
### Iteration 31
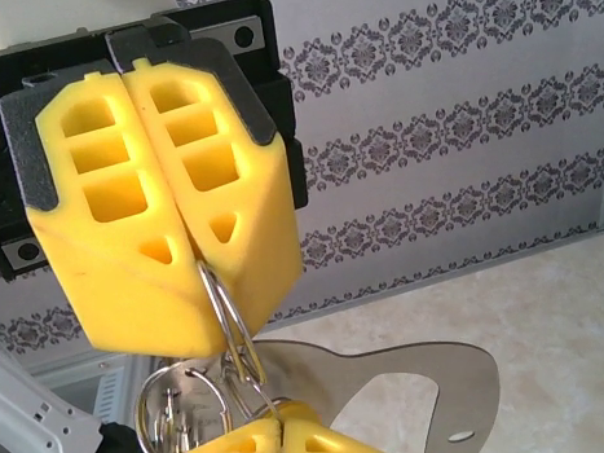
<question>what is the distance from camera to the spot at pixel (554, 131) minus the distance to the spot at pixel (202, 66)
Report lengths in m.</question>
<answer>By about 0.636 meters.</answer>
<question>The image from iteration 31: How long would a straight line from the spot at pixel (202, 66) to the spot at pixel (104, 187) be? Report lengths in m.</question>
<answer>They're about 0.040 meters apart.</answer>
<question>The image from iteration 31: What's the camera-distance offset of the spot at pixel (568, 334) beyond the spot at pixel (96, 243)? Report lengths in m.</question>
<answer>Just about 0.553 meters.</answer>

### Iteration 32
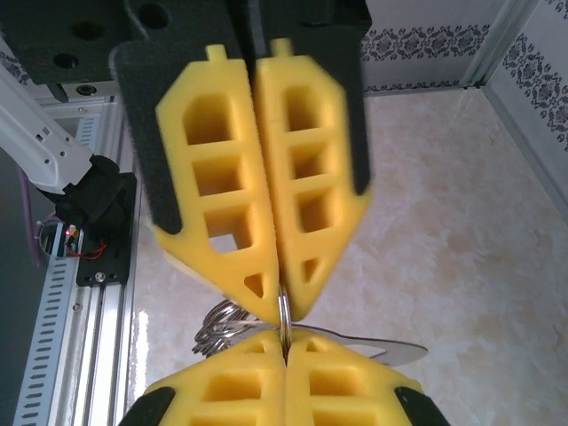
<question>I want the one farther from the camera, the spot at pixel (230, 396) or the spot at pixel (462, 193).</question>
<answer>The farther one is the spot at pixel (462, 193).</answer>
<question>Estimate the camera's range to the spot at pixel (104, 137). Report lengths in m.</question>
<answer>The depth is 0.650 meters.</answer>
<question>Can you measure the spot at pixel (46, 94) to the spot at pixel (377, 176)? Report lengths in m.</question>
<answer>Best guess: 0.657 meters.</answer>

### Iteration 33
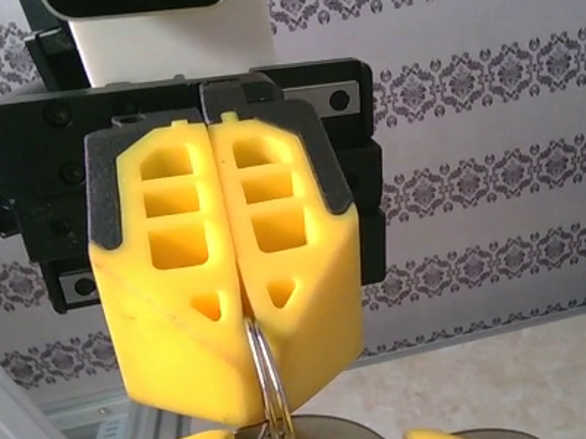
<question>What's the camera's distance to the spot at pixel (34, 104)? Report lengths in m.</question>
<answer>0.140 meters or so.</answer>
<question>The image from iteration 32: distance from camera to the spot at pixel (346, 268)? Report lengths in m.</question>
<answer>The camera is 0.531 meters from the spot at pixel (346, 268).</answer>

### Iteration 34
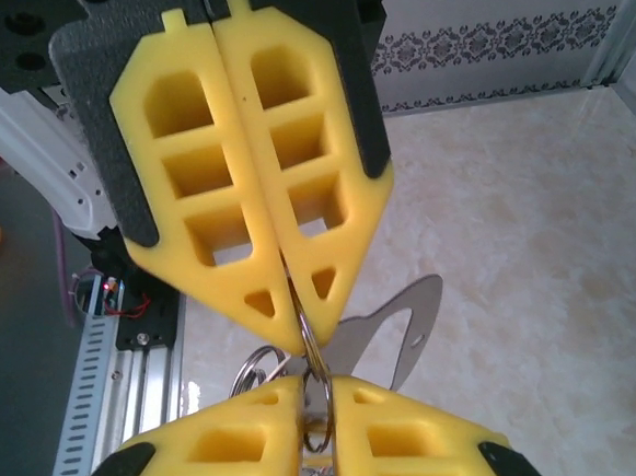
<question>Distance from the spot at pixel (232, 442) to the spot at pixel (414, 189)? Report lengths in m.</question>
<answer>Around 0.585 meters.</answer>
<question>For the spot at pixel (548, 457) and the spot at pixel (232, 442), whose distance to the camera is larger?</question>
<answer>the spot at pixel (548, 457)</answer>
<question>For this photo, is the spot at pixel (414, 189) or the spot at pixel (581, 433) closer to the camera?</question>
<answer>The spot at pixel (581, 433) is closer to the camera.</answer>
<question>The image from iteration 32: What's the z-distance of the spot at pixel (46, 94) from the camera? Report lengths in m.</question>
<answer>About 0.678 meters.</answer>
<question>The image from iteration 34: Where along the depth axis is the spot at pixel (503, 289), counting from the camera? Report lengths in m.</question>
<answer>Somewhere near 0.527 meters.</answer>
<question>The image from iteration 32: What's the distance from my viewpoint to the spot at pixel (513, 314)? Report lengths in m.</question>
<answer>The camera is 0.500 meters from the spot at pixel (513, 314).</answer>
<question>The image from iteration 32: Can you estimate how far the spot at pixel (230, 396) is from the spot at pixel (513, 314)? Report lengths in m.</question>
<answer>Roughly 0.558 meters.</answer>
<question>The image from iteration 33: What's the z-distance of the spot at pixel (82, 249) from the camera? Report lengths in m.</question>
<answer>Around 0.161 meters.</answer>
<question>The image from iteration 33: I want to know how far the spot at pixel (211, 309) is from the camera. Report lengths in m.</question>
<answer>Maybe 0.100 meters.</answer>
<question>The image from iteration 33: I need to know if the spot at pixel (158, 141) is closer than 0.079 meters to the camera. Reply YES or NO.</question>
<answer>NO</answer>
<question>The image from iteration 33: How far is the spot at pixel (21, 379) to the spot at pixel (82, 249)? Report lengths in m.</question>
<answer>Roughly 0.778 meters in a straight line.</answer>
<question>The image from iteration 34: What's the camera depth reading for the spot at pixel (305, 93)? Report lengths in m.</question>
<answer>I'd say 0.083 meters.</answer>
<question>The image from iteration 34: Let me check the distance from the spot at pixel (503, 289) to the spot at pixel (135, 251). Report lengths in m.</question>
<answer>I get 0.524 meters.</answer>
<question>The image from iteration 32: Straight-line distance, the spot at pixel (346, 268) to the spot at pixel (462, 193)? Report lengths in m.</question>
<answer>I get 0.262 meters.</answer>
